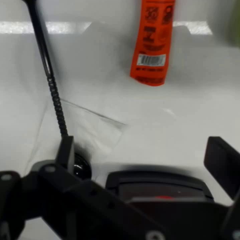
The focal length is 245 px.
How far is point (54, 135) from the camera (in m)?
0.266
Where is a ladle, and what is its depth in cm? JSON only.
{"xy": [50, 76], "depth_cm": 22.3}
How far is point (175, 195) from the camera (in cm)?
23.7
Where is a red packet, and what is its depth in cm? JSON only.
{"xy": [152, 43], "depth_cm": 19.1}
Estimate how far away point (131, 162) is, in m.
0.274
